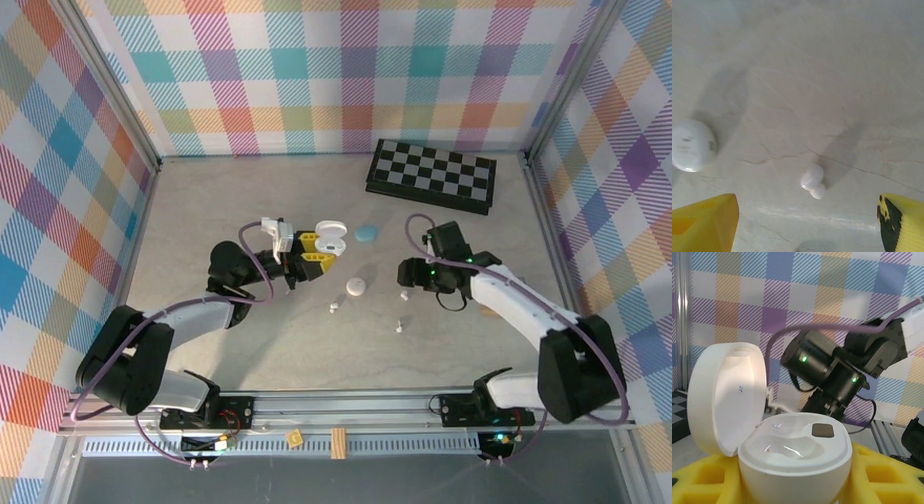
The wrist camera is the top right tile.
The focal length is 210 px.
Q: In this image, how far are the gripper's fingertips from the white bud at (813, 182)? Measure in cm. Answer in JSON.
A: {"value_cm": 7.4}
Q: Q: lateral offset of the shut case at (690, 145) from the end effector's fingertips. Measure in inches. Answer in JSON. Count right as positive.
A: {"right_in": -4.1}
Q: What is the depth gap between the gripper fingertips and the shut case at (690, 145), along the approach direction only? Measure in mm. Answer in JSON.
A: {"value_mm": 89}
